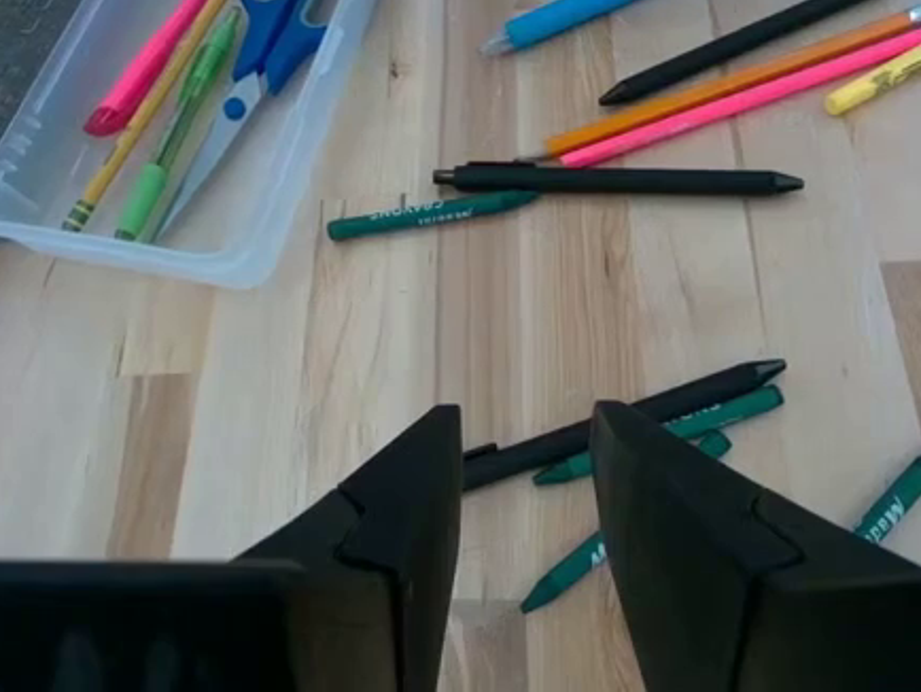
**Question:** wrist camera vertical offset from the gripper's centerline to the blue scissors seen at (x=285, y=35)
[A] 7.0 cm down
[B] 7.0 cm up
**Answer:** [B] 7.0 cm up

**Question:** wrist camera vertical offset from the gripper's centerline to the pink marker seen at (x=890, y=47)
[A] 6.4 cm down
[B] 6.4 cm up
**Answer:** [B] 6.4 cm up

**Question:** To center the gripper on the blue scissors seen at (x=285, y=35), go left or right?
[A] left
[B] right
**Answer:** [A] left

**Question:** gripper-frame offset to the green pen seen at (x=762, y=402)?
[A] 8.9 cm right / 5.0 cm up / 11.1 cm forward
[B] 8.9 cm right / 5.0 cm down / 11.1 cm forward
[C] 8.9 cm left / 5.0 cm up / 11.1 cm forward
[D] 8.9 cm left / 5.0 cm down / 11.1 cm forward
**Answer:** [B] 8.9 cm right / 5.0 cm down / 11.1 cm forward

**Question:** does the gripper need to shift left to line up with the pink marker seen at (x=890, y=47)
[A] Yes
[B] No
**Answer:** [B] No

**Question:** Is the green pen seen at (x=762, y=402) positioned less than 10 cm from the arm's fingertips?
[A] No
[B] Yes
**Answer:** [A] No

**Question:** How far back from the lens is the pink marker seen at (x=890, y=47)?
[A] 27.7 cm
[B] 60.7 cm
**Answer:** [A] 27.7 cm

